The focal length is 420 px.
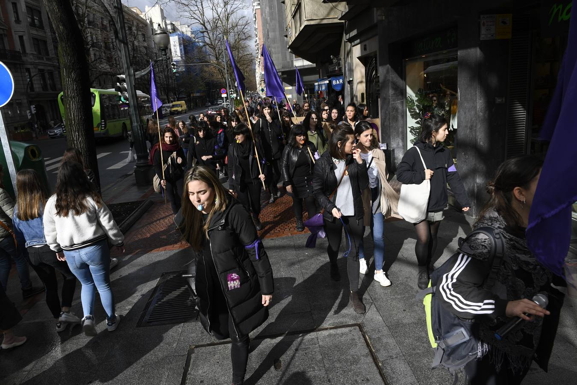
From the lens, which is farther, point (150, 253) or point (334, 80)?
point (334, 80)

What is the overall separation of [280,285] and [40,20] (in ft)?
191

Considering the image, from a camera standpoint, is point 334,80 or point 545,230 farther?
point 334,80

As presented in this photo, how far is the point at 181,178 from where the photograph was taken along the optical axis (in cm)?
722

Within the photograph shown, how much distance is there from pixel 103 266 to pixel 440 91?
24.0 feet

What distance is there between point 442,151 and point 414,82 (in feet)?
20.1

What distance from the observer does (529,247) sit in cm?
145

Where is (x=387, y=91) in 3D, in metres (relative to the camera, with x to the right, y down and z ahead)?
(2.47, -2.52, 10.48)

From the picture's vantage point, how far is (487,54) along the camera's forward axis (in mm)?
6465

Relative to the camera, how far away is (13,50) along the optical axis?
4528 centimetres

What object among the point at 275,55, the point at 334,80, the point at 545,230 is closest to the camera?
the point at 545,230

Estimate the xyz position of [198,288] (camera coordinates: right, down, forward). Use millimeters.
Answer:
(-670, 714, 3117)

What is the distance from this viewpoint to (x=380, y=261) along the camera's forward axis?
15.8ft

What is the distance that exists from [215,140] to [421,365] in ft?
25.2

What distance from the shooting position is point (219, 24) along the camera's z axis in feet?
129

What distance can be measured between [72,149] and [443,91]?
6915 mm

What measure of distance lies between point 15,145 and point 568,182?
321 inches

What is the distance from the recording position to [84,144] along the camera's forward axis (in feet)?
25.7

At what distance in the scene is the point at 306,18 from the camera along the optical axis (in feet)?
44.0

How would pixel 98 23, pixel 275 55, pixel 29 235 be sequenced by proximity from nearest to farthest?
pixel 29 235 < pixel 275 55 < pixel 98 23

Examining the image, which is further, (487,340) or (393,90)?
(393,90)

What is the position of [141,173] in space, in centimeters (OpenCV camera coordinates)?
(-432, -56, 1230)

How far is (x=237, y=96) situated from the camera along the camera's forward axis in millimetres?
37969
